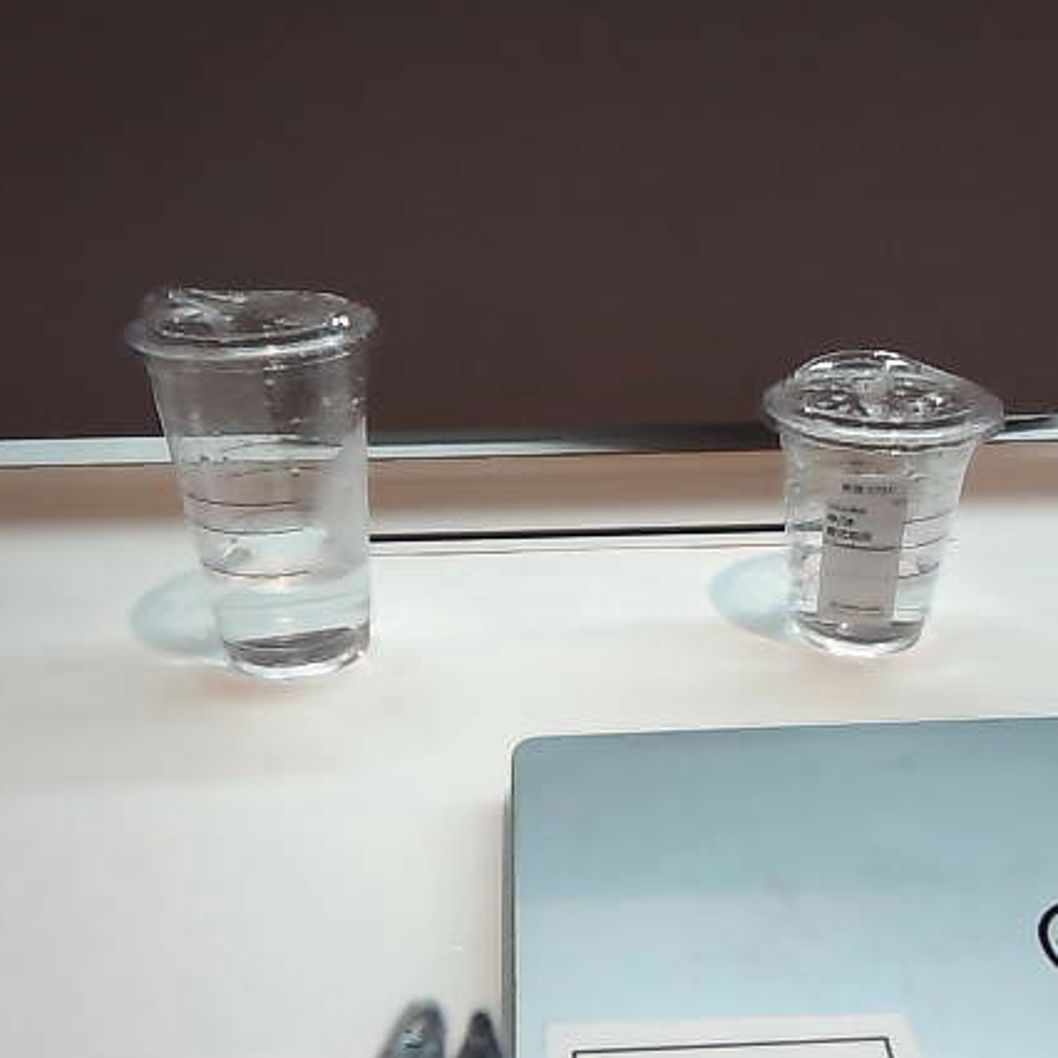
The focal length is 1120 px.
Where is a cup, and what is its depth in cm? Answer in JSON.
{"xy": [257, 371], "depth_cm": 41.1}
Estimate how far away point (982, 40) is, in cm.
61.7
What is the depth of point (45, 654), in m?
0.51
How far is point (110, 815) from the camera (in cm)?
39.9
